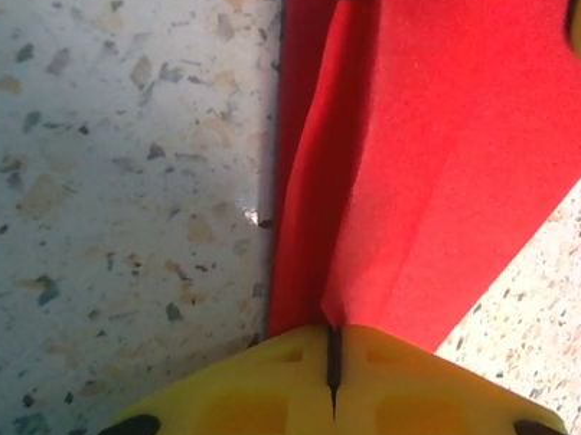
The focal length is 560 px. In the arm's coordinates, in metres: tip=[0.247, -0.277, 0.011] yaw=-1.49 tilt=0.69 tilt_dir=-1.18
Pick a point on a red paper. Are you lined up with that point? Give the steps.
Red paper: pixel (486, 65)
Spot straight below the gripper: (324, 347)
Gap right in the picture ≈ 0.036 m
Gap up in the picture ≈ 0.045 m
Picture right, in the arm's axes = (cos(yaw), sin(yaw)) = (cos(-1.49), sin(-1.49)) = (0.081, -0.997)
Picture up, in the arm's axes = (-sin(yaw), cos(yaw)) = (0.997, 0.081)
Move = gap right × picture right + gap up × picture up = 0.036 × (0.081, -0.997) + 0.045 × (0.997, 0.081) = (0.048, -0.032) m
New position = tip + move = (0.247, -0.277) + (0.048, -0.032) = (0.295, -0.309) m
Distance to move = √(0.048² + (-0.032)²) = 0.058 m
Lined up (within 0.02 m)? 0.058 ≥ 0.02, so no
